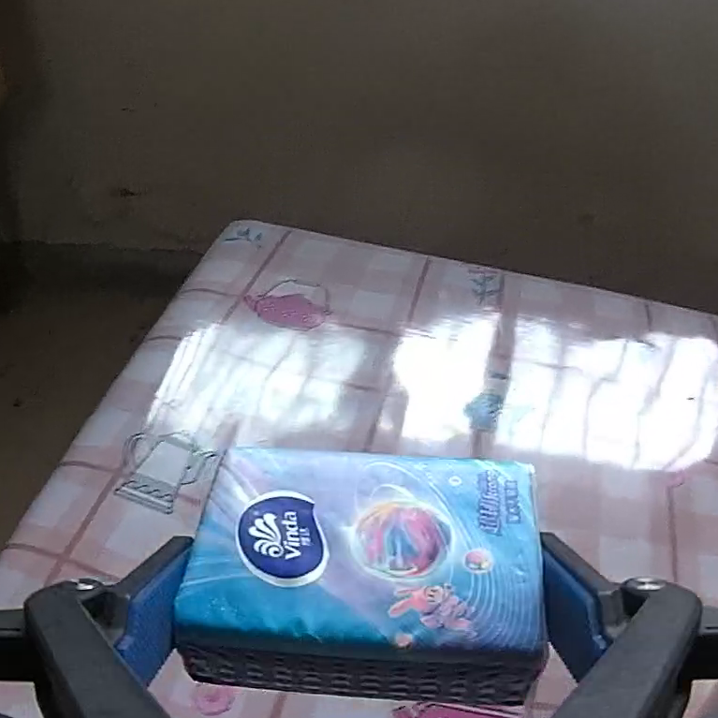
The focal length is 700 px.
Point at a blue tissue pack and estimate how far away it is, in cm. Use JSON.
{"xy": [333, 572], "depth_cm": 12.4}
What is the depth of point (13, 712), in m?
0.255
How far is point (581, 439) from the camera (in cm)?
42.2
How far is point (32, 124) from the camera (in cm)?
101.5
